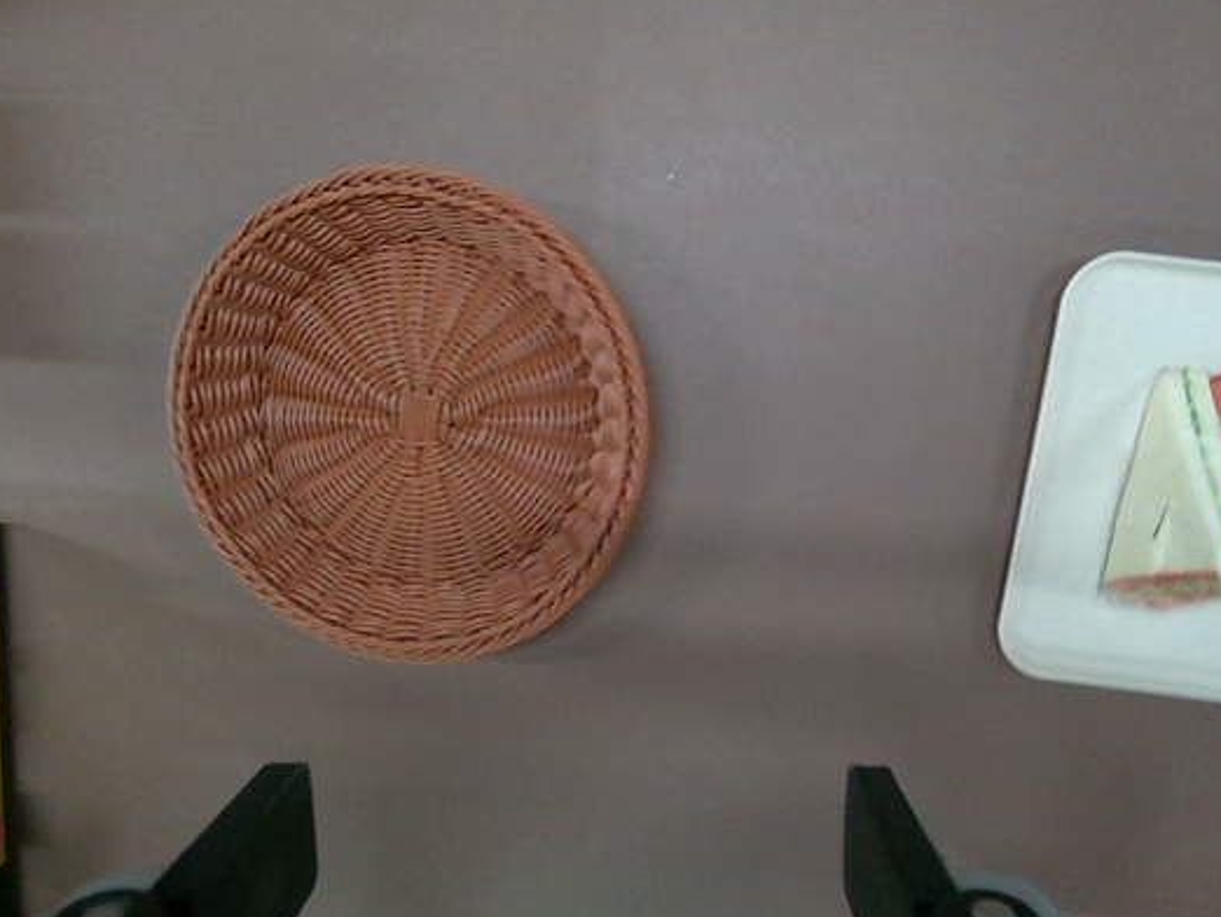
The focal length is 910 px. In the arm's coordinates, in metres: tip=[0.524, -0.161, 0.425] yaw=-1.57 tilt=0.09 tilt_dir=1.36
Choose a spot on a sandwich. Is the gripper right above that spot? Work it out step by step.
Sandwich: at (1203, 494)
Going straight down, the gripper lands at: (689, 474)
Error right in the picture ≈ 0.280 m
Error up in the picture ≈ -0.002 m
Picture right, in the arm's axes = (cos(yaw), sin(yaw)) = (cos(-1.57), sin(-1.57)) = (0.001, -1.000)
Picture up, in the arm's axes = (-sin(yaw), cos(yaw)) = (1.000, 0.001)
Move = error right × picture right + error up × picture up = 0.280 × (0.001, -1.000) + (-0.002) × (1.000, 0.001) = (-0.002, -0.280) m
New position = tip + move = (0.524, -0.161) + (-0.002, -0.280) = (0.522, -0.441) m
Distance to move = √((-0.002)² + (-0.280)²) = 0.280 m
Lined up (within 0.02 m)? 0.280 ≥ 0.02, so no
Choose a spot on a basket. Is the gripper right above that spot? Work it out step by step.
Basket: at (408, 412)
Going straight down, the gripper lands at: (689, 474)
Error right in the picture ≈ -0.176 m
Error up in the picture ≈ 0.041 m
Picture right, in the arm's axes = (cos(yaw), sin(yaw)) = (cos(-1.57), sin(-1.57)) = (0.001, -1.000)
Picture up, in the arm's axes = (-sin(yaw), cos(yaw)) = (1.000, 0.001)
Move = error right × picture right + error up × picture up = -0.176 × (0.001, -1.000) + 0.041 × (1.000, 0.001) = (0.041, 0.176) m
New position = tip + move = (0.524, -0.161) + (0.041, 0.176) = (0.565, 0.015) m
Distance to move = √(0.041² + 0.176²) = 0.181 m
Lined up (within 0.02 m)? 0.181 ≥ 0.02, so no
